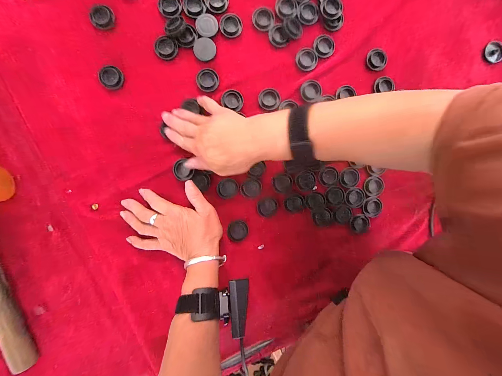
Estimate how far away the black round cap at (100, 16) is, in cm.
30.1
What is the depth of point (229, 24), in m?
0.32
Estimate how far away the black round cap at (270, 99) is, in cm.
33.1
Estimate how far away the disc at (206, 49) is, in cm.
31.7
